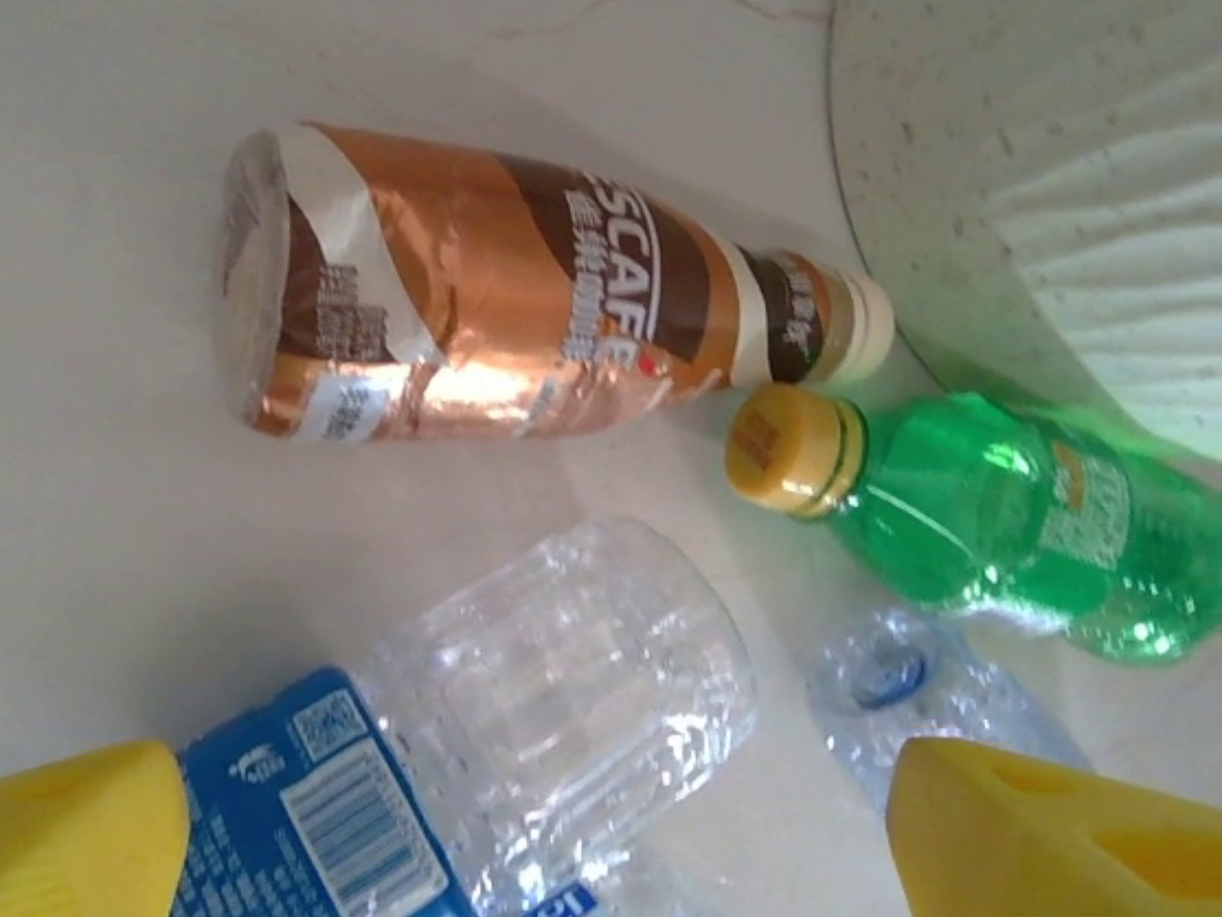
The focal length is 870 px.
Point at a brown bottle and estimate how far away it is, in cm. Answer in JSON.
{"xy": [474, 290], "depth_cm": 15.0}
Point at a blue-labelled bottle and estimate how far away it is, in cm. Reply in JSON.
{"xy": [455, 795], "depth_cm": 15.5}
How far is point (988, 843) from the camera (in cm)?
7.5
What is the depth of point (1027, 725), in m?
0.218
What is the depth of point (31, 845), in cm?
6.9
